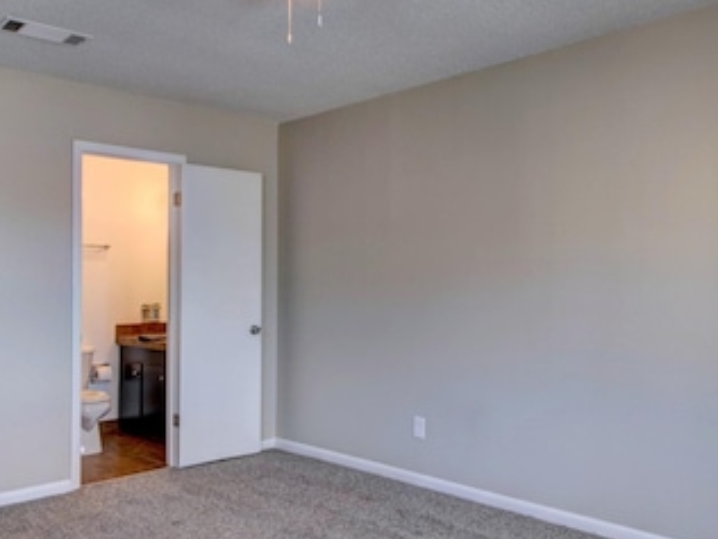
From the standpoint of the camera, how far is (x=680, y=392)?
3.06 m

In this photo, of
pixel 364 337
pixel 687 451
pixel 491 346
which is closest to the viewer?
pixel 687 451

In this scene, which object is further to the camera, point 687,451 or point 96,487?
point 96,487

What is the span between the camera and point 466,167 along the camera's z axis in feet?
13.0

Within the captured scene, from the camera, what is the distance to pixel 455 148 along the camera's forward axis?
4.02m

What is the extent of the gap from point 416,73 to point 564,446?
7.22 ft

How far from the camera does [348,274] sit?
4654 mm

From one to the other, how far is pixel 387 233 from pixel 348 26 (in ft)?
4.89

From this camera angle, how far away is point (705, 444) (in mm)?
2973

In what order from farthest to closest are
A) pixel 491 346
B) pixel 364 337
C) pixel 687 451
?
1. pixel 364 337
2. pixel 491 346
3. pixel 687 451

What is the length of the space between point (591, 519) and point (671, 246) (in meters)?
1.38

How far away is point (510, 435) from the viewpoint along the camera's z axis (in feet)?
12.1

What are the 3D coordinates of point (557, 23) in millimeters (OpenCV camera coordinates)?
(918, -1126, 3190)

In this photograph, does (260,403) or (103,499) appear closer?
(103,499)

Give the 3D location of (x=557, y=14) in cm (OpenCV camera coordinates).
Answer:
(89, -113, 308)

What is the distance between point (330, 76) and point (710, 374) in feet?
8.32

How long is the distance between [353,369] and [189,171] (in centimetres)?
171

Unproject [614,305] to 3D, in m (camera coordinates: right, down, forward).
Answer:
(1.23, 0.18, 3.29)

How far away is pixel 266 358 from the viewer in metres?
5.09

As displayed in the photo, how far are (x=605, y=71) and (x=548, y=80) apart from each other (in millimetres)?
310

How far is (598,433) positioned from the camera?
131 inches

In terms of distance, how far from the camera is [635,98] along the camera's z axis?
3.23 metres

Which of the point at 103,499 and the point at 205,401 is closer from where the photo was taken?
the point at 103,499
